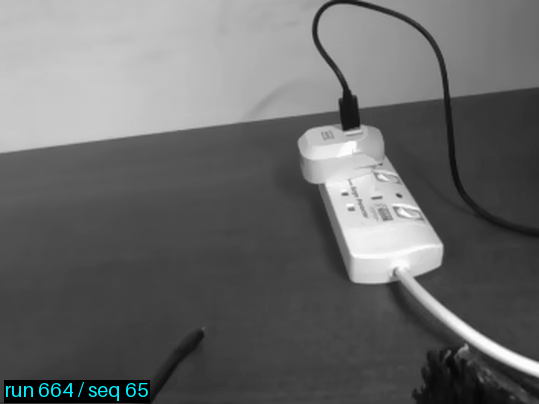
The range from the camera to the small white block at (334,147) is 0.43 m.
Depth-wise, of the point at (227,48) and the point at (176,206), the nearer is the point at (176,206).
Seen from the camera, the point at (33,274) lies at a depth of 0.40 m.
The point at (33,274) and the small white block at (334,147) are 0.28 m apart.
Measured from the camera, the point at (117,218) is 0.46 m away.
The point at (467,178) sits 0.48 m from the camera.
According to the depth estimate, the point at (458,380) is 0.09 m from the camera.
